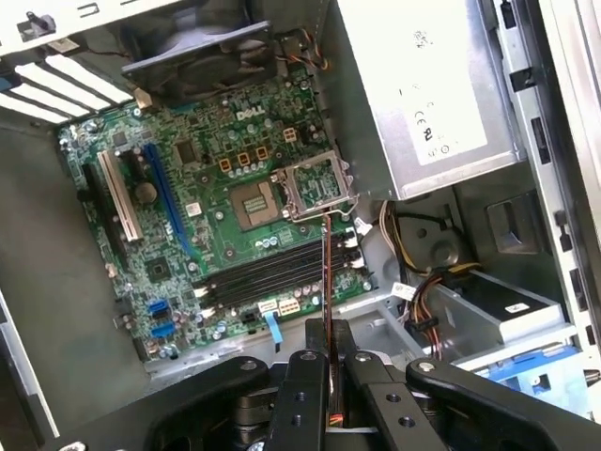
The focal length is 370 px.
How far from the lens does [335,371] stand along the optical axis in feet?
0.43

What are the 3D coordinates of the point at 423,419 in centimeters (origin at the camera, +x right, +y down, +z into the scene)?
(2.7, 4.2, 8.1)

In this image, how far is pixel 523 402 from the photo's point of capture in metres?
0.09

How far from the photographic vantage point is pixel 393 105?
0.22 m

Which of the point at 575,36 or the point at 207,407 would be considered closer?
the point at 207,407

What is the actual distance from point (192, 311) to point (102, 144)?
18.2 cm

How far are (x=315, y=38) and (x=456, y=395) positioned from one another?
26.8 cm

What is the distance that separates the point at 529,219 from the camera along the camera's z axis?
22.5cm

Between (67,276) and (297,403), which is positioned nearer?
(297,403)

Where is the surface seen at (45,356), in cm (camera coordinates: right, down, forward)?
(-17.9, 8.9, 25.7)

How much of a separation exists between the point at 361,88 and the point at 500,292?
0.586ft

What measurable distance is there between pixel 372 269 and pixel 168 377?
23.5 centimetres

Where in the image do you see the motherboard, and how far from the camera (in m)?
(188, 197), 0.359 m

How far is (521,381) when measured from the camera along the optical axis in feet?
0.72

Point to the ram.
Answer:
[326,268]

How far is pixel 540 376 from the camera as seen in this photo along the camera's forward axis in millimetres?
226

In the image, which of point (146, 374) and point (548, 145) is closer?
point (548, 145)

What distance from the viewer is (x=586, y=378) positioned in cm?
22.6

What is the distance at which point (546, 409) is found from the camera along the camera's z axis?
85 mm
